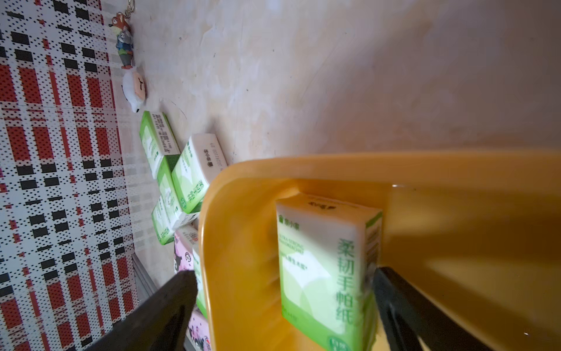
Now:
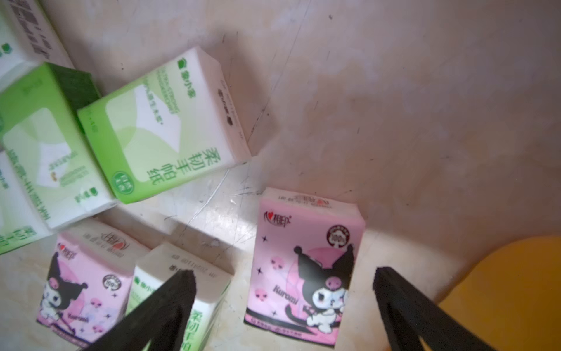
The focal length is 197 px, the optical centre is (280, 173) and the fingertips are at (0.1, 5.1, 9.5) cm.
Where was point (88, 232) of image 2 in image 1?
[185, 231]
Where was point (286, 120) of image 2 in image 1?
[243, 155]
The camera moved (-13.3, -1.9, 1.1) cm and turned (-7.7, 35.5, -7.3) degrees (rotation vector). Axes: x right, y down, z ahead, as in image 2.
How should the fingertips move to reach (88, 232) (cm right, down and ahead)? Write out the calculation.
Match in image 1: (185, 231)
Lens distortion: small
Without the rotation = (185, 231) rotated by (7.7, -35.5, 7.3) degrees = (-80, 205)
Disparity in x = -80 - 88 = -168 px
Pixels from centre = -80 - 280 = -360 px
Depth = (focal length * move right - pixels from centre * move ahead) / disparity = (197 * (-13.3) - (-360) * 1.1) / (-168) = (-2620.1 - (-396)) / (-168) = -2224.1 / (-168) = 13.2 cm
Right of the camera ≈ -12.9 cm
Down from the camera ≈ 3.7 cm
Offset = (right, down, depth) - fingertips = (-12.9, 3.7, 13.2) - (0.1, 5.1, 9.5) = (-13.0, -1.4, 3.7) cm
Would the fingertips close on that exact spot? no
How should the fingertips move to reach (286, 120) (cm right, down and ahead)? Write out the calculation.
Match in image 1: (243, 155)
Lens distortion: small
Without the rotation = (243, 155) rotated by (7.7, -35.5, 7.3) degrees = (78, 96)
Disparity in x = 78 - 286 = -208 px
Pixels from centre = 78 - 280 = -202 px
Depth = (focal length * move right - pixels from centre * move ahead) / disparity = (197 * (-13.3) - (-202) * 1.1) / (-208) = (-2620.1 - (-222.2)) / (-208) = -2397.9 / (-208) = 11.5 cm
Right of the camera ≈ 0.4 cm
Down from the camera ≈ -2.9 cm
Offset = (right, down, depth) - fingertips = (0.4, -2.9, 11.5) - (0.1, 5.1, 9.5) = (0.3, -8.0, 2.0) cm
Would the fingertips close on that exact spot? no
